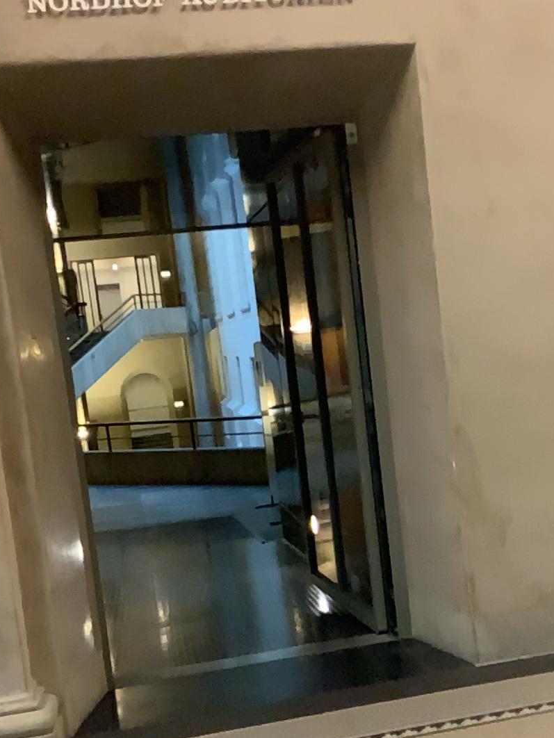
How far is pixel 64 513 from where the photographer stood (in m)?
4.91

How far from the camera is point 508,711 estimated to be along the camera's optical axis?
13.5 feet

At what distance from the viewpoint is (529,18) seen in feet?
16.0

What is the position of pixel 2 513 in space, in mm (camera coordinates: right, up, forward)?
(-1071, -569, 4374)

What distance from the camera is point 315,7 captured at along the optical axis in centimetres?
465

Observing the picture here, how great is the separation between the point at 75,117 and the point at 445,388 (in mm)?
2061

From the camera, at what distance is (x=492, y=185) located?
15.7 feet

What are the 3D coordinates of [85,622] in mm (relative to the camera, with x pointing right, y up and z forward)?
(-842, -1122, 4875)

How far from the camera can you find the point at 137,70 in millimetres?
4617

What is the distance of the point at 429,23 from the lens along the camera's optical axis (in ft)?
15.6

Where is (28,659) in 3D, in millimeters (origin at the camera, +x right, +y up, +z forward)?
(-982, -1152, 4381)

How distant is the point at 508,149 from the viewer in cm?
481

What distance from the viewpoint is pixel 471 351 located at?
4.77 meters
